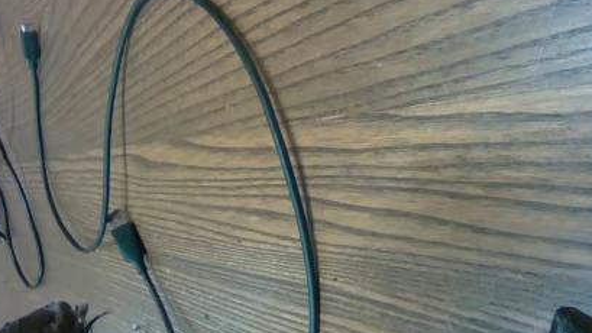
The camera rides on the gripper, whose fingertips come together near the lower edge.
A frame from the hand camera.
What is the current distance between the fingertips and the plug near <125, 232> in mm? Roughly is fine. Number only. 268
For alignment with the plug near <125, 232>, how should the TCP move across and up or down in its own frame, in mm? left 138, down 112
